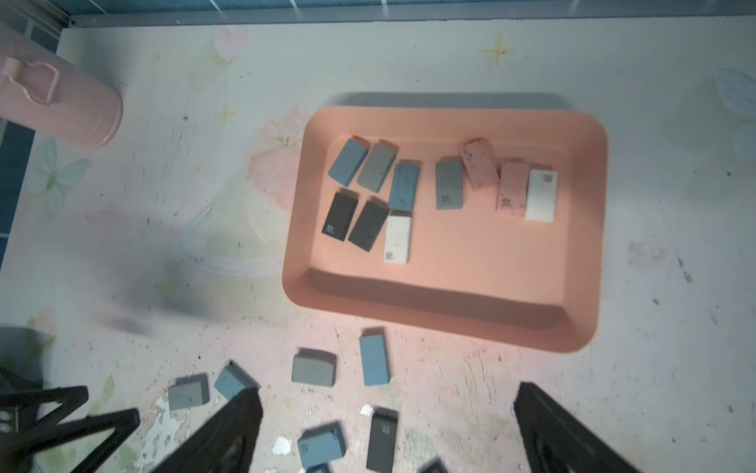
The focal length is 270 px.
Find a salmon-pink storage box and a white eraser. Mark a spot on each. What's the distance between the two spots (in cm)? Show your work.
Salmon-pink storage box: pixel (589, 229), depth ≈ 22.9 cm
White eraser: pixel (397, 239), depth ≈ 27.3 cm
Gap across the image ≈ 16.2 cm
Depth gap = 27.3 - 22.9 = 4.4 cm
Distance = sqrt(gap across the image^2 + depth gap^2) = sqrt(16.2^2 + 4.4^2) = 16.8 cm
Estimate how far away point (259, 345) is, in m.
0.30
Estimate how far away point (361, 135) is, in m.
0.31
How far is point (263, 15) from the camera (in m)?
0.36
